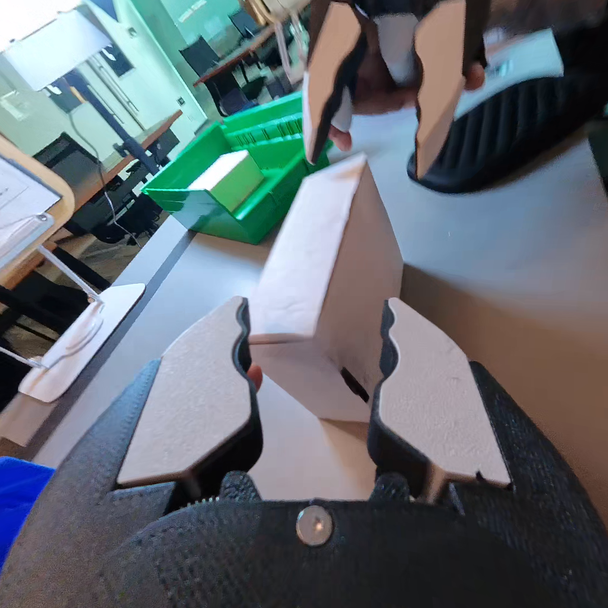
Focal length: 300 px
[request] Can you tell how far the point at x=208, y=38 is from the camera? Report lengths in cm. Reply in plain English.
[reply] Roughly 518.8cm.
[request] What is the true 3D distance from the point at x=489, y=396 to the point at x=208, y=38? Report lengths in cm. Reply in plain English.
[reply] Straight line: 684.1cm.
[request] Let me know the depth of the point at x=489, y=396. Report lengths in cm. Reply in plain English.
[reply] Looks like 7.5cm.
